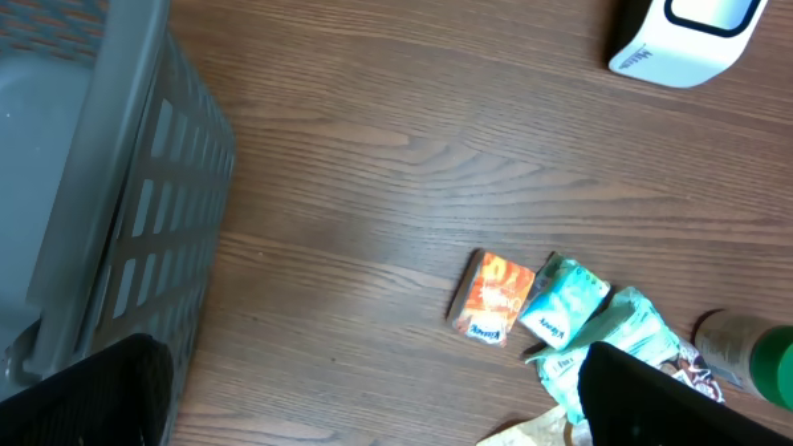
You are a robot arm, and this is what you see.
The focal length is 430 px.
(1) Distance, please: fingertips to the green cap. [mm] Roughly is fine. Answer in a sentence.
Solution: The green cap lies roughly 408 mm from the fingertips.
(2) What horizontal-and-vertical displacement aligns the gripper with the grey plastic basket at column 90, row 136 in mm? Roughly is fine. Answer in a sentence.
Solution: For a straight-on approach to the grey plastic basket, shift the end effector 75 mm left and 39 mm up.
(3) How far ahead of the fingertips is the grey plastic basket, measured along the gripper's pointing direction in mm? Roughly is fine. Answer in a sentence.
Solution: Measured along the approach axis, the fingertips are short of the grey plastic basket by 41 mm.
